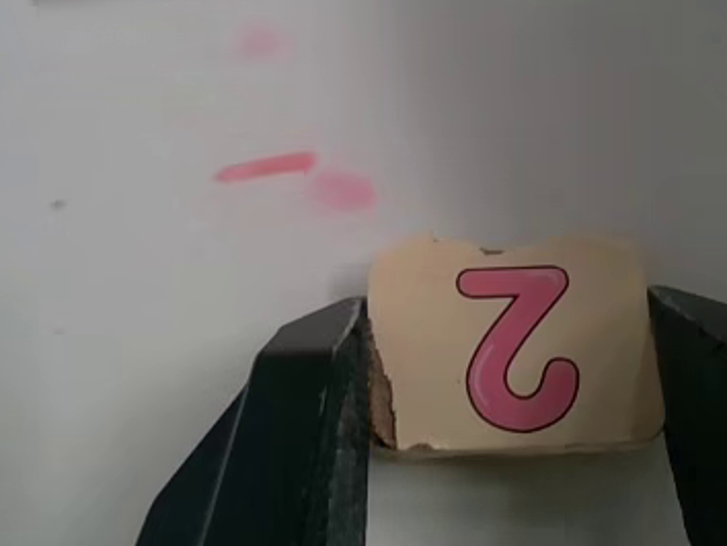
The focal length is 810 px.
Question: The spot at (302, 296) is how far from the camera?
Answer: 4.3in

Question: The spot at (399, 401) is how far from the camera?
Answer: 3.7in

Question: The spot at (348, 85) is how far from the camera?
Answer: 4.8in

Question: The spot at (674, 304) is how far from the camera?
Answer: 3.4in

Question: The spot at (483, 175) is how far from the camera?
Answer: 4.5in

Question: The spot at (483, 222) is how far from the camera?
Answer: 4.4in

